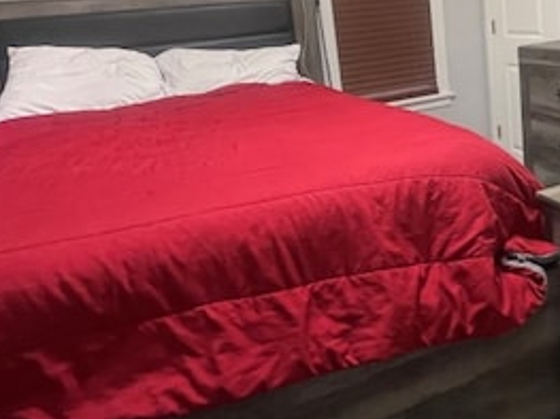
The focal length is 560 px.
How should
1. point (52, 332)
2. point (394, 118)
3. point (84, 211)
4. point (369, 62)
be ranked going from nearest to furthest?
point (52, 332), point (84, 211), point (394, 118), point (369, 62)

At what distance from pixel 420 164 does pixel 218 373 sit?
517mm

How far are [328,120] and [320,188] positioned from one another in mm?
602

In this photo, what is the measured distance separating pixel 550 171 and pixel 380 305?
1689 mm

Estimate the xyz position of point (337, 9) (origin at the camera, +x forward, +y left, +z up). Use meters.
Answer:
(3.22, -0.34, 1.20)

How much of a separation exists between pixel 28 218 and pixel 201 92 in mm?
1591

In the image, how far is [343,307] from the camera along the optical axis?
1062 mm

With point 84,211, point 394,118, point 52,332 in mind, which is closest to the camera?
point 52,332

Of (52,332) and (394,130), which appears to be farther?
(394,130)

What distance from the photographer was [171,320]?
1020 mm

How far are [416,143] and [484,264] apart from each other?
1.06ft

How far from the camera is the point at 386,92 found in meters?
3.41

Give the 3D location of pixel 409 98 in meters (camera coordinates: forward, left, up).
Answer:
(3.43, -0.83, 0.71)

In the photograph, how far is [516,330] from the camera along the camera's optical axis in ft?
3.75

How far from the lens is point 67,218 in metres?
1.16

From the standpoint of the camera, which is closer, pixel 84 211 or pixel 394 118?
pixel 84 211

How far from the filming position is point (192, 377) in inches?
39.8

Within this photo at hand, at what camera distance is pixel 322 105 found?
1905 mm

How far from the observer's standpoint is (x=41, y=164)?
1.63 metres

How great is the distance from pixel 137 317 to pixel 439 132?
29.0 inches

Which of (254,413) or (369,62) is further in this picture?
(369,62)

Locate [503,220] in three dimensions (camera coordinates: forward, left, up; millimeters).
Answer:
(1124, -475, -26)

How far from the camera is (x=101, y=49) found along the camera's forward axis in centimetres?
281
